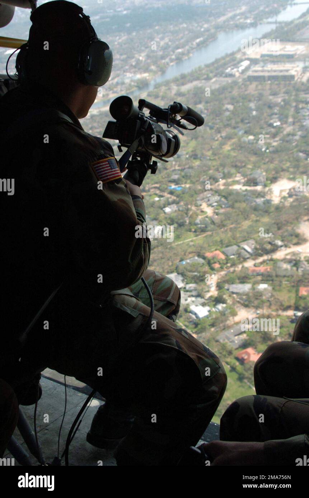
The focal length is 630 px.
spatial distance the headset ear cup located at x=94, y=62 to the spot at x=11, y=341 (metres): 0.76
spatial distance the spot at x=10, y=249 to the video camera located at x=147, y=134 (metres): 0.60
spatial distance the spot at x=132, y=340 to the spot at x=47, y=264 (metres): 0.32
